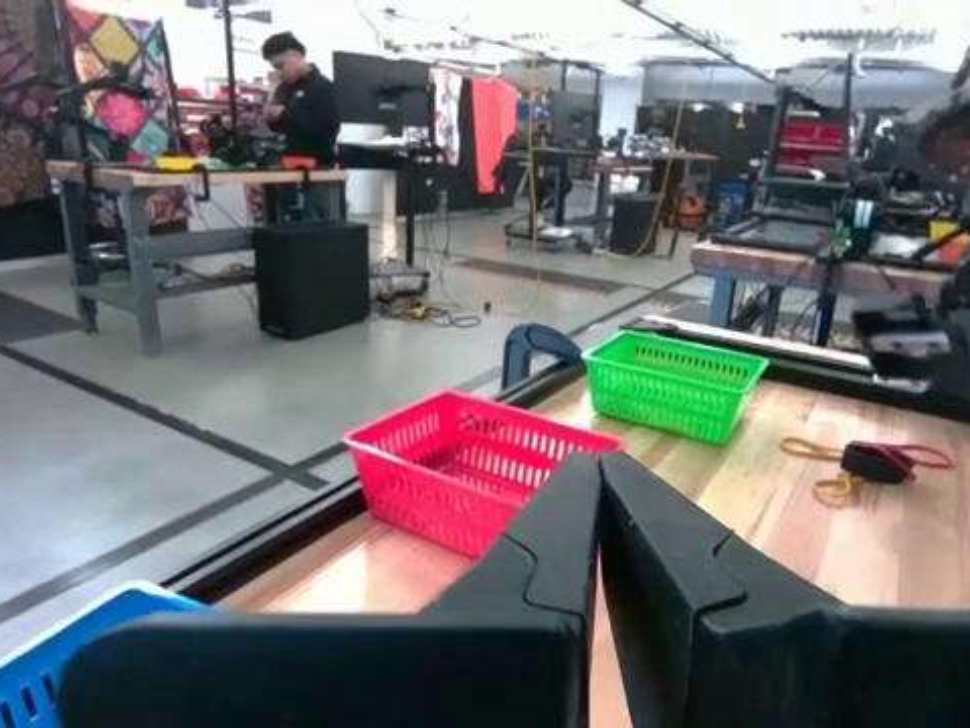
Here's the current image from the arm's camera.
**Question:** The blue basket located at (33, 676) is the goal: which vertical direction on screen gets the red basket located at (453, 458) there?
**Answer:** down

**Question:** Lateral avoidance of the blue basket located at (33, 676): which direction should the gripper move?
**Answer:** right

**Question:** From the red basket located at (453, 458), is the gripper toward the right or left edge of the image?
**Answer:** right

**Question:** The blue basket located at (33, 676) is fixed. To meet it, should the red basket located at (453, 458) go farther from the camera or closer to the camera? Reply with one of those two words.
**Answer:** closer

